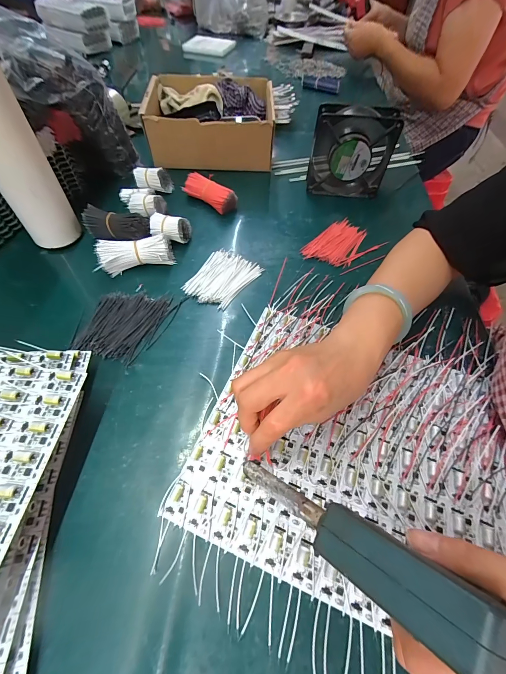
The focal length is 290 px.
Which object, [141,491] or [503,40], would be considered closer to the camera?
[141,491]

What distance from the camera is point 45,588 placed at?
209mm

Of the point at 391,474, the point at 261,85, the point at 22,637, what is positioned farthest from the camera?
the point at 261,85

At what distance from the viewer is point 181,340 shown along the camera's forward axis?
0.338 metres

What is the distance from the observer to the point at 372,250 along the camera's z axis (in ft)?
1.415

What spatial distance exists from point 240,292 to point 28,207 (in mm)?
277

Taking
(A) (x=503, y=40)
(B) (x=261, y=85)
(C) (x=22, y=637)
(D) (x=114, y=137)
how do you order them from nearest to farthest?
(C) (x=22, y=637) < (D) (x=114, y=137) < (B) (x=261, y=85) < (A) (x=503, y=40)

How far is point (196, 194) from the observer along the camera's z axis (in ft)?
1.538

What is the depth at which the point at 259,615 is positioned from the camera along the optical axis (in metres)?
0.209

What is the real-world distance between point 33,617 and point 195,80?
0.733 metres

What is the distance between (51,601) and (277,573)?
0.533 ft

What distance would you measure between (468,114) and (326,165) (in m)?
0.634

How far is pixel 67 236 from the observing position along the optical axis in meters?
0.390

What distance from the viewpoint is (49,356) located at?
0.279m

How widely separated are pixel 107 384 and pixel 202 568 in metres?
0.188

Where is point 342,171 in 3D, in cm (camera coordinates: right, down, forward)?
(14.4, -26.8, 46.8)

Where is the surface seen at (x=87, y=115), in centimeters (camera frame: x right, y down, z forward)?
(-22.8, -30.6, 39.9)

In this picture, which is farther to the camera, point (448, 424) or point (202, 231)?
point (202, 231)

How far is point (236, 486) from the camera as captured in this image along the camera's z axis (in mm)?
254

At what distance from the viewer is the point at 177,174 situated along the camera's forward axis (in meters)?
0.530

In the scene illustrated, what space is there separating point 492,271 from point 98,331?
441 millimetres

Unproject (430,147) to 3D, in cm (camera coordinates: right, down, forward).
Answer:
(54.0, -57.4, 87.9)

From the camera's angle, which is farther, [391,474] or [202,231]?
[202,231]
